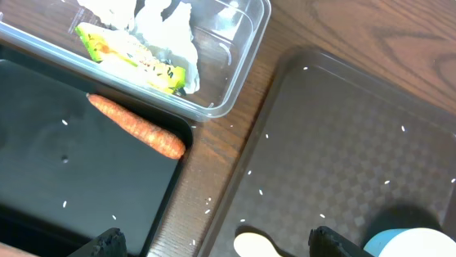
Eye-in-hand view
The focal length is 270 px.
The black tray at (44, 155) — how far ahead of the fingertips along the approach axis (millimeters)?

203 mm.

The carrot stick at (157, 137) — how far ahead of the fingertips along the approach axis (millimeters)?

203 mm.

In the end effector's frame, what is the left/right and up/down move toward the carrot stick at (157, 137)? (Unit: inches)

2.6 in left, then 1.9 in down.

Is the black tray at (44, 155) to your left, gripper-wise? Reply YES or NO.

YES.

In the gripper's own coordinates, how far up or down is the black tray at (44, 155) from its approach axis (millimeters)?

72 mm down.

